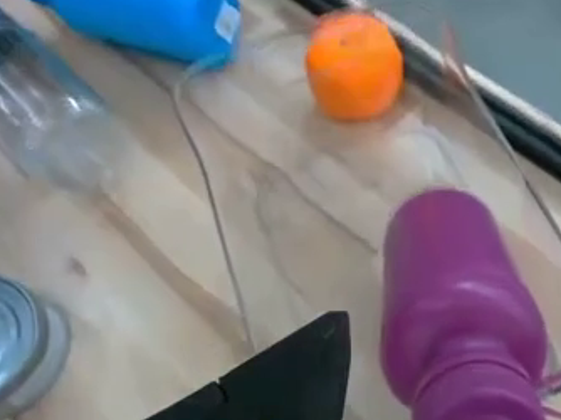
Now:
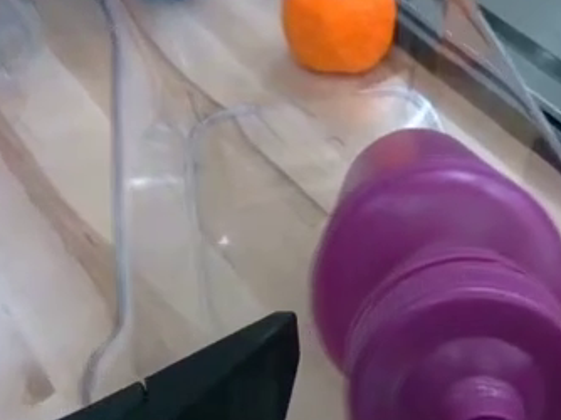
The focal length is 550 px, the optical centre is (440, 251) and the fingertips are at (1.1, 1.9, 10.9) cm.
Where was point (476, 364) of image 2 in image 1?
out of view
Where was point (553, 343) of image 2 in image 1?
[526, 415]
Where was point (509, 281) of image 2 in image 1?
[501, 380]
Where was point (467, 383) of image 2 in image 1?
out of view
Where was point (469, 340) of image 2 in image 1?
[479, 416]
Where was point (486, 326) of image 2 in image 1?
[488, 409]
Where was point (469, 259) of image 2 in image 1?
[478, 361]
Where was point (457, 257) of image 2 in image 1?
[472, 362]
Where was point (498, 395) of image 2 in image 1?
out of view
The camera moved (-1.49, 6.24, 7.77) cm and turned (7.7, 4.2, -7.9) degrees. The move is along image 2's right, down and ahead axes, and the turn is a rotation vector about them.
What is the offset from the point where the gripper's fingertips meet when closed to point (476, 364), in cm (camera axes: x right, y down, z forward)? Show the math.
Same point in image 1: out of view, so can't triangulate
Estimated depth: about 9.8 cm
Right of the camera = (x - centre x) * depth / focal length = (476 - 440) * 9.8 / 550 = 0.6 cm
Down from the camera = (y - centre y) * depth / focal length = (364 - 251) * 9.8 / 550 = 2.0 cm
Offset = (right, down, depth) - fingertips = (0.6, 2.0, 9.8) - (1.1, 1.9, 10.9) = (-0.5, 0.1, -1.1) cm
Is that point where the fingertips would close? yes
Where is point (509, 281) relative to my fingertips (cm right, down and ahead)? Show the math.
Same point in image 1: (501, 380)
Lens distortion: small
Corrected for the turn = (501, 380) rotated by (-7.7, -4.2, 7.9) degrees = (438, 465)
Disparity in y = 465 - 281 = 184 px
Pixels from centre = 465 - 251 = 214 px
Depth = (focal length * move down - pixels from centre * move ahead) / disparity = (550 * 6.24 - 214 * 7.77) / 184 = (3432 - 1662.78) / 184 = 1769.22 / 184 = 9.6 cm
Right of the camera = (x - centre x) * depth / focal length = (509 - 440) * 9.6 / 550 = 1.2 cm
Down from the camera = (y - centre y) * depth / focal length = (281 - 251) * 9.6 / 550 = 0.5 cm
Offset = (right, down, depth) - fingertips = (1.2, 0.5, 9.6) - (1.1, 1.9, 10.9) = (0.1, -1.4, -1.3) cm
Is that point where the fingertips would close? maybe
